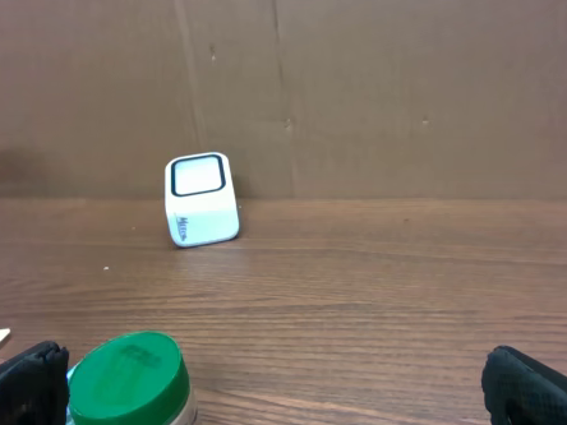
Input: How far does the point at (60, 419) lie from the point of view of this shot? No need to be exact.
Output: 9 centimeters from the camera.
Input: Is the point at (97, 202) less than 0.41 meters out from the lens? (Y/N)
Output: N.
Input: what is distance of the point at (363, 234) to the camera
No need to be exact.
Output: Close to 53 centimeters.
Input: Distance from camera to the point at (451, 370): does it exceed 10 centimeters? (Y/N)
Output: Y.
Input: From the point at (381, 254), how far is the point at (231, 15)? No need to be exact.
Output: Around 38 centimeters, point to point.
